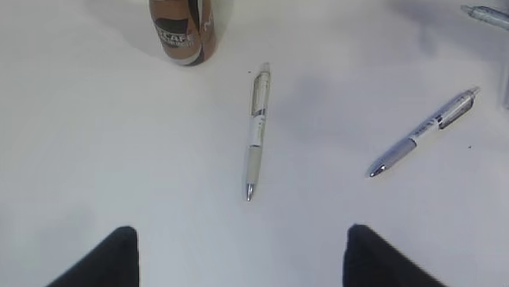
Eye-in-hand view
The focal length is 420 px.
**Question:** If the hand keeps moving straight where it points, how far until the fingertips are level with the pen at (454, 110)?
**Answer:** 30.8 centimetres or so.

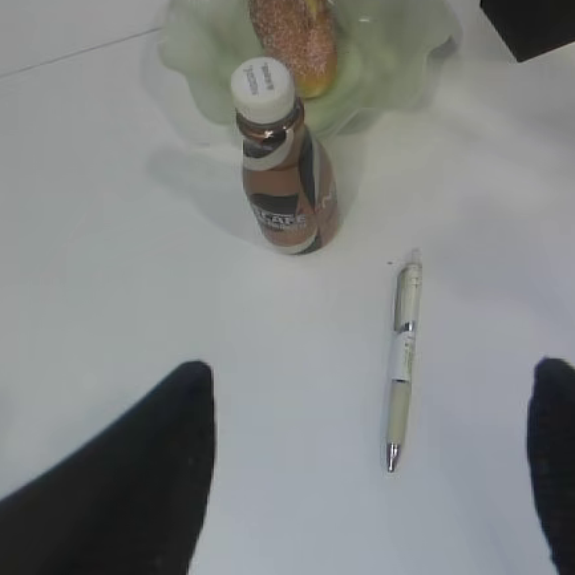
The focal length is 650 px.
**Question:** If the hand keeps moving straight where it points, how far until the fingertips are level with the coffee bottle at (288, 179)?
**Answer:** 26.8 centimetres or so.

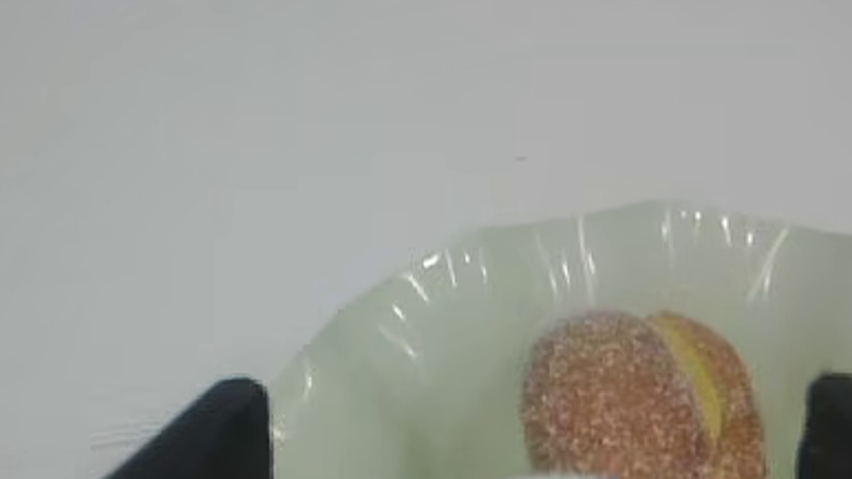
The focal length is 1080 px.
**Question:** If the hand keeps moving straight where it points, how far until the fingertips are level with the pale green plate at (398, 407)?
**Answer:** 16.8 centimetres or so.

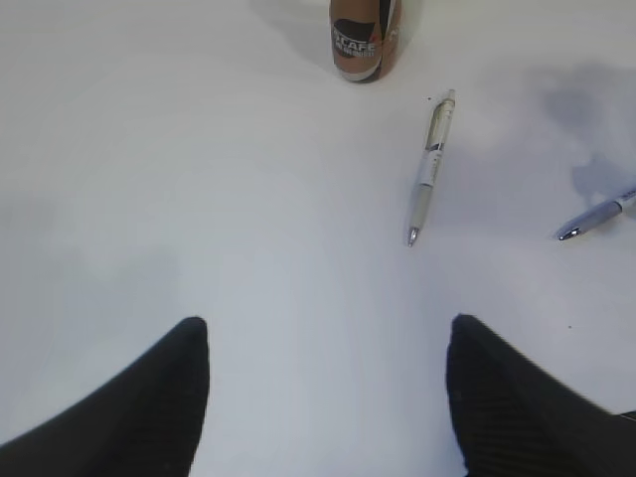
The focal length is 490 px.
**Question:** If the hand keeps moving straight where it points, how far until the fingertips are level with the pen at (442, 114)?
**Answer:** 33.3 centimetres or so.

